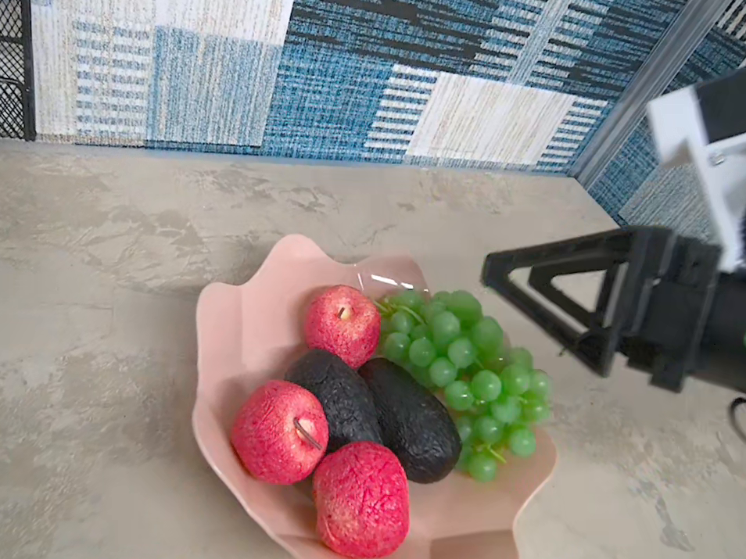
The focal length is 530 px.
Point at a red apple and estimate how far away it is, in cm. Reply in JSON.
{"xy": [277, 435], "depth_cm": 28.0}
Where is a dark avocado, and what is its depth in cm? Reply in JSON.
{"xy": [418, 431], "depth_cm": 34.2}
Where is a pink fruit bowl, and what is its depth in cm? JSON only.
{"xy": [460, 552], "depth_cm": 30.6}
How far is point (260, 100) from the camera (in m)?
0.57
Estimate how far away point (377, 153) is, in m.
0.69
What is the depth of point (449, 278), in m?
0.55
